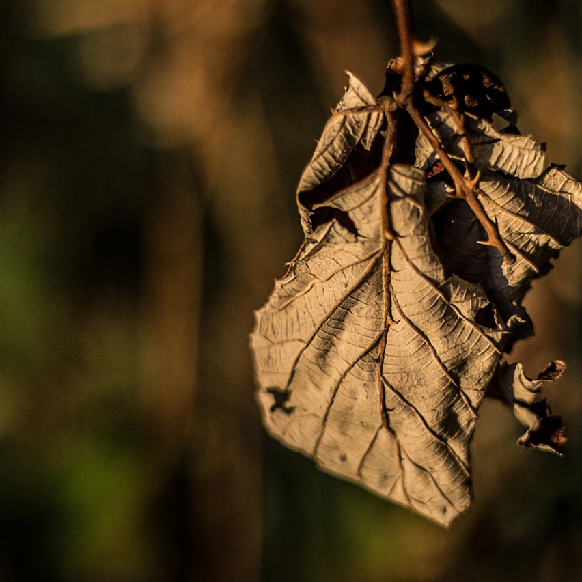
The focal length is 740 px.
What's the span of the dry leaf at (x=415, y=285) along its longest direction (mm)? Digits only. 86
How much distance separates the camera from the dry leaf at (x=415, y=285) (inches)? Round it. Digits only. 6
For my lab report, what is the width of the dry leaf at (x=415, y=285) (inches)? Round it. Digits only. 2
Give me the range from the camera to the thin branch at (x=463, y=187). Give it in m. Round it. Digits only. 0.14
